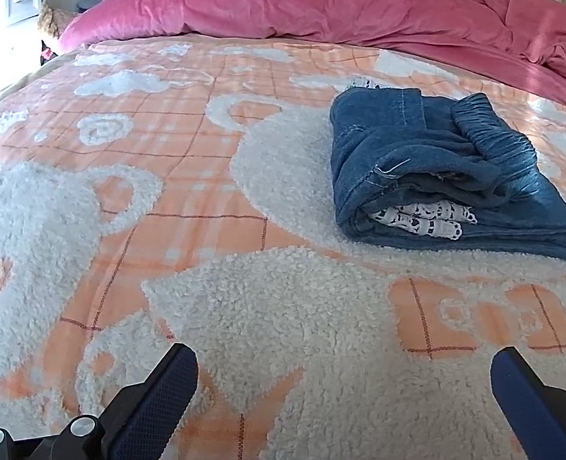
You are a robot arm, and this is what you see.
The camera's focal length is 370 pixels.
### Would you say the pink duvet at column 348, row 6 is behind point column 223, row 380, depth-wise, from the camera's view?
Yep

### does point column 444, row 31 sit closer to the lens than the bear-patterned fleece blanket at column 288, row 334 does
Nope

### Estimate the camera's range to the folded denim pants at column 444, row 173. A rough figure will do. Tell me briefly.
Maybe 7 inches.

